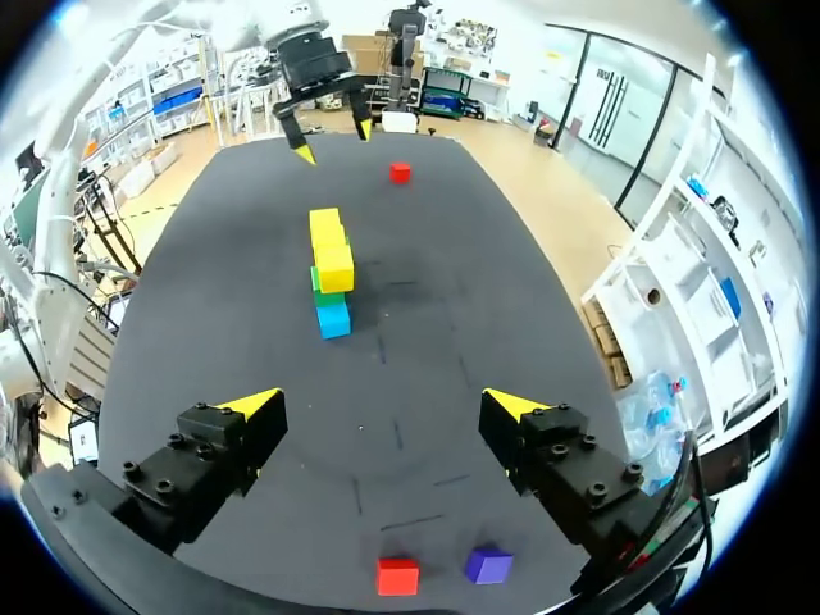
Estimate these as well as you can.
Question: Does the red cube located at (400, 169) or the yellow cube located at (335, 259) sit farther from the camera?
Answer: red cube

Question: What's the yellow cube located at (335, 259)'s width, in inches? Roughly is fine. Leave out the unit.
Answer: 1

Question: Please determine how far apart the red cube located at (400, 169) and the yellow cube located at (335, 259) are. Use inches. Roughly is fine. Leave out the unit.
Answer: 12

